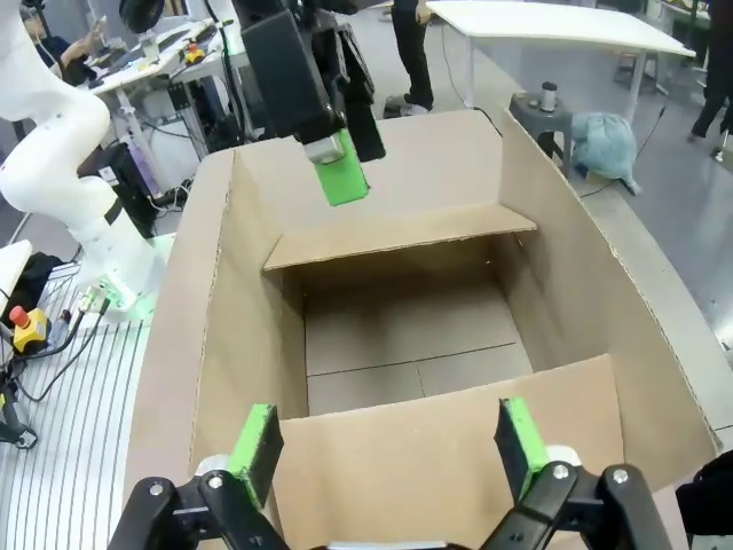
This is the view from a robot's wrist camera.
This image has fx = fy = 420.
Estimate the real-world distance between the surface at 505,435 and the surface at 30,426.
0.90 m
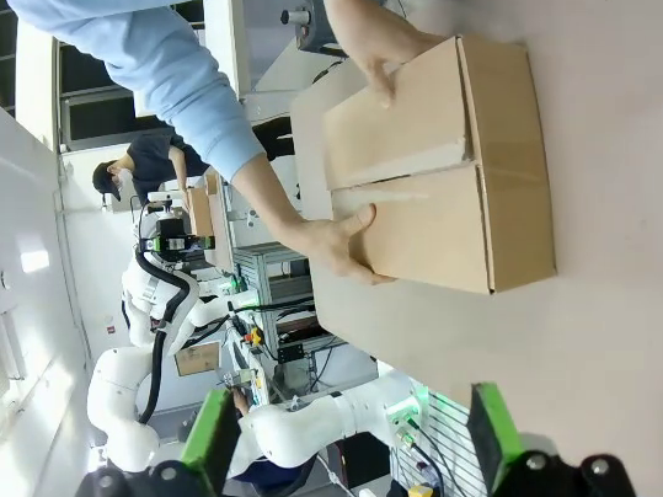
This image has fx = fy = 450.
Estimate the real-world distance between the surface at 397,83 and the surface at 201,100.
0.25 m
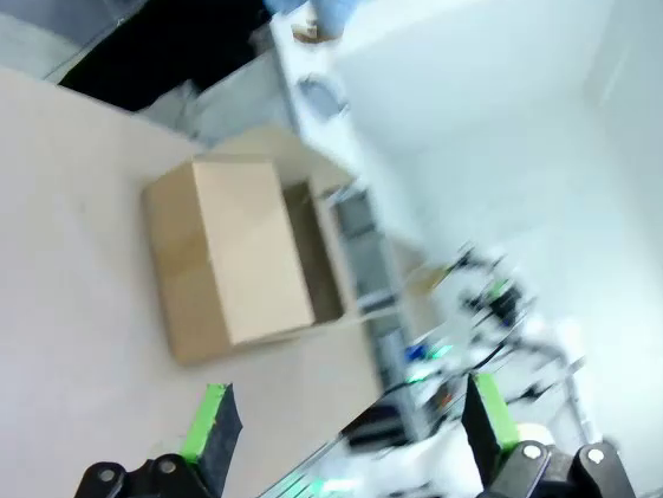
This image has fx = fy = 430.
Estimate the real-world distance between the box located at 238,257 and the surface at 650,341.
3.09 m
